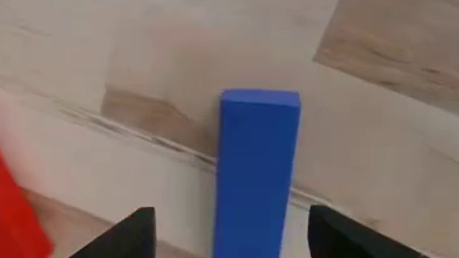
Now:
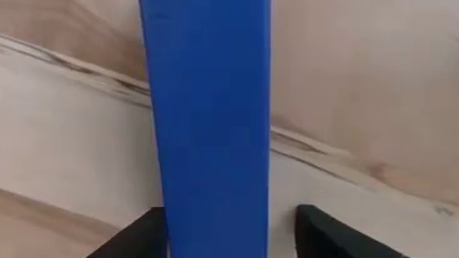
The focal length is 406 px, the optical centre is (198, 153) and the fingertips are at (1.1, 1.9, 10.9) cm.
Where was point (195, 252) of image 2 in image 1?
out of view
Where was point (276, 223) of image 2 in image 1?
[287, 253]
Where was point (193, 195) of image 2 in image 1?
[239, 230]
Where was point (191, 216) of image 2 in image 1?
[231, 243]
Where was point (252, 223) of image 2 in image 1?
[269, 252]
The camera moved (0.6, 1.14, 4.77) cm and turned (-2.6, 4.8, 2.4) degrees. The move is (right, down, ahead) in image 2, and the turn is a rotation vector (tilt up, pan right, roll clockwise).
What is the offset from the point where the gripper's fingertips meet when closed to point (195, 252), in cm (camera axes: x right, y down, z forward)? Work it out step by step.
Match in image 1: out of view, so can't triangulate
Depth by eye ≈ 9.6 cm
Right of the camera = (x − centre x) × depth ÷ focal length = (195 − 198) × 9.6 ÷ 406 = -0.1 cm
Down from the camera = (y − centre y) × depth ÷ focal length = (252 − 153) × 9.6 ÷ 406 = 2.3 cm
Offset = (right, down, depth) − fingertips = (-0.1, 2.3, 9.6) − (1.1, 1.9, 10.9) = (-1.2, 0.4, -1.3) cm
Between the fingers? yes
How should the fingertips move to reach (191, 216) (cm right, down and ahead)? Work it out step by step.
Match in image 1: (231, 243)
Lens distortion: small
Without the rotation = (231, 243) rotated by (2.6, -4.8, -2.4) degrees = (200, 223)
Shift in x = 200 − 191 = 9 px, too small to triangulate
Depth by eye ≈ 9.2 cm
Right of the camera = (x − centre x) × depth ÷ focal length = (191 − 198) × 9.2 ÷ 406 = -0.2 cm
Down from the camera = (y − centre y) × depth ÷ focal length = (216 − 153) × 9.2 ÷ 406 = 1.4 cm
Offset = (right, down, depth) − fingertips = (-0.2, 1.4, 9.2) − (1.1, 1.9, 10.9) = (-1.3, -0.5, -1.7) cm
Between the fingers? maybe
